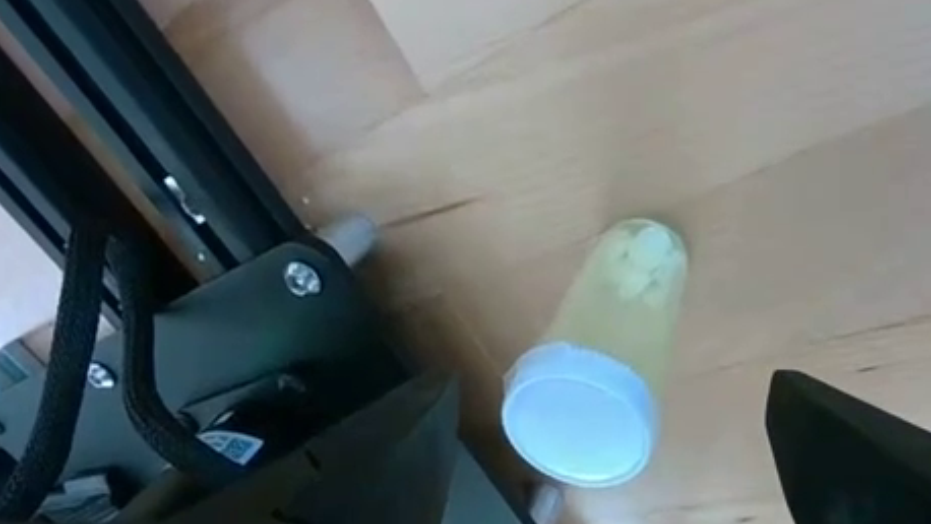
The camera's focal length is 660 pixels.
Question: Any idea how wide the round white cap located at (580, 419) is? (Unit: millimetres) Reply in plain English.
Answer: Edge to edge, the round white cap located at (580, 419) spans 27 mm.

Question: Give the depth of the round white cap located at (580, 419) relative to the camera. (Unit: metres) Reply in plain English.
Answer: The z-distance from the camera to the round white cap located at (580, 419) is 0.11 m.

